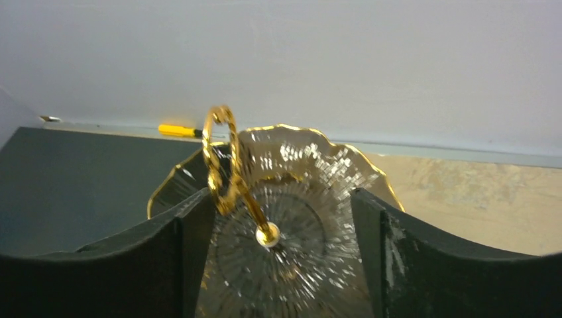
Q1. For this image, determine the depth of point <146, 232>. [cm] Digits only.
A1. 8.8

Q2. what depth is point <396, 71> at
[cm] Digits only.
A2. 38.9

Q3. What's the distance to point <540, 81> from the camera position? [cm] Digits only.
A3. 36.6

Q4. Next, the distance between point <540, 81> and point <396, 71>. [cm] Digits only.
A4. 18.0

Q5. What's the z-distance of point <38, 203> from the camera? [cm] Digits only.
A5. 46.2

